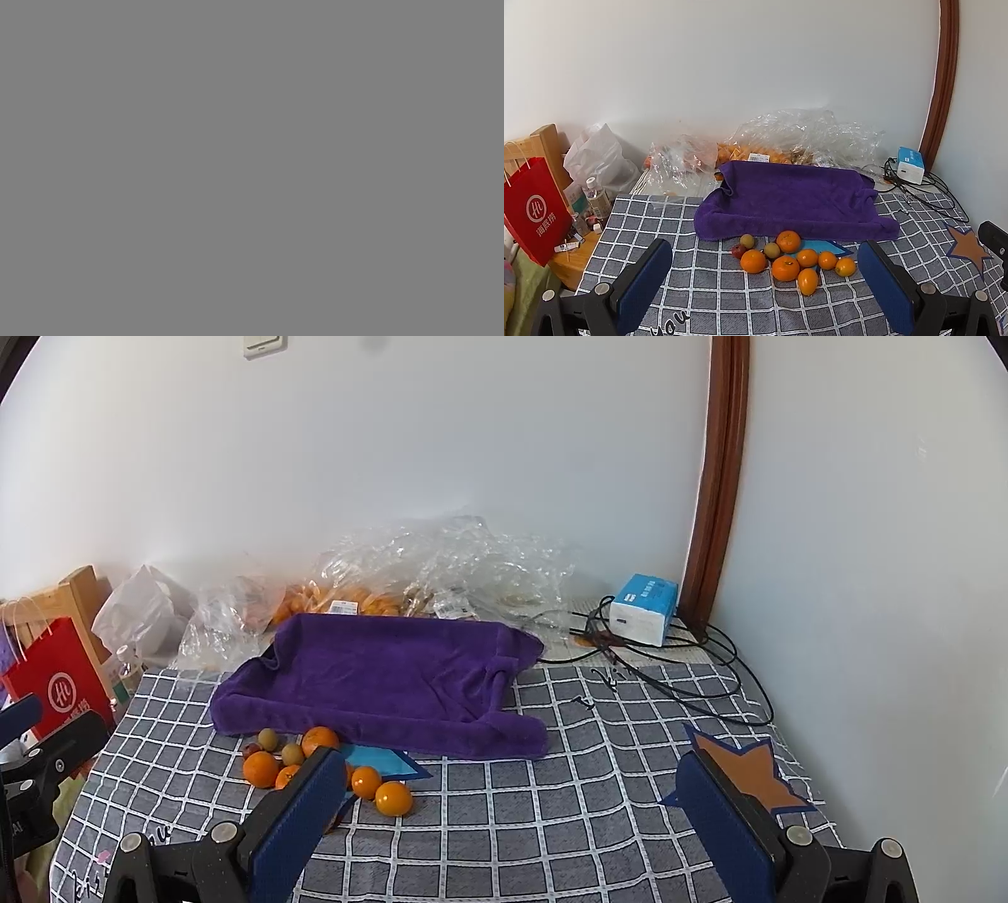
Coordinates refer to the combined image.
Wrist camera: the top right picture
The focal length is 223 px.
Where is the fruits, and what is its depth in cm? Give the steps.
Location: (787, 258)
Endpoints: (771, 268), (801, 268)
Apparent span = 801 - 771 = 30 px
Real span ≈ 4.4 cm
Depth = focal length × real span / apparent span = 223 × 4.4 / 30 = 32.7 cm
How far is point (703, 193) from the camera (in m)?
0.48
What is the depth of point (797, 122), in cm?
62.9
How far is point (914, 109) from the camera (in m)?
0.64
